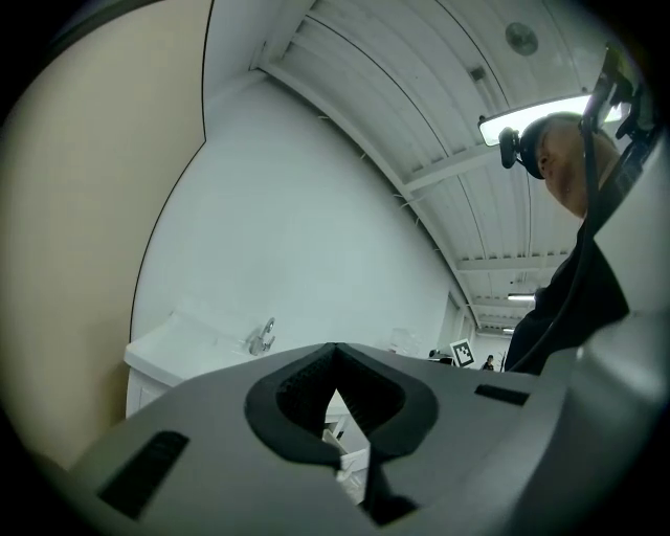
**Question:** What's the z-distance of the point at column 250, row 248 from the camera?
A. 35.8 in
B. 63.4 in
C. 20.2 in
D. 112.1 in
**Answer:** A

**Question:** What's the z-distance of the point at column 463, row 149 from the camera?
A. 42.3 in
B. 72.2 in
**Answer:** A

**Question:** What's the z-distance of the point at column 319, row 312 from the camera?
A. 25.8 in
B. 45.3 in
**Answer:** B

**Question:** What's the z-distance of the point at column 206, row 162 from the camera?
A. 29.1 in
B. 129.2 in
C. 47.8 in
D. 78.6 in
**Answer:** A

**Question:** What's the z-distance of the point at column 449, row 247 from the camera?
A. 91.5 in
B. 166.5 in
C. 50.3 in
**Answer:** A

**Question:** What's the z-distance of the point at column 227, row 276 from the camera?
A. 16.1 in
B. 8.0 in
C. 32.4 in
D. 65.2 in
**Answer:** C

